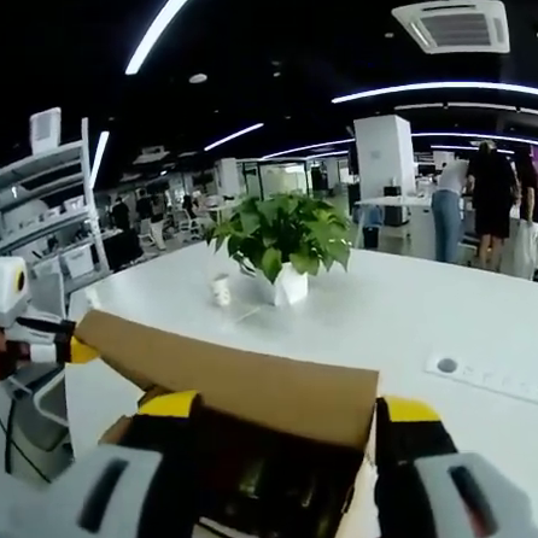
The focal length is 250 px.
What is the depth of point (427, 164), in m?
5.243
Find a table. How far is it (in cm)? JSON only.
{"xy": [409, 320], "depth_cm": 54.7}
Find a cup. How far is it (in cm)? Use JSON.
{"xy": [221, 290], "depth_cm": 72.3}
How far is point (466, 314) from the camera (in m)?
0.521
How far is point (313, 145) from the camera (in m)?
5.563
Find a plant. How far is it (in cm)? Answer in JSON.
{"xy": [282, 237], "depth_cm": 58.9}
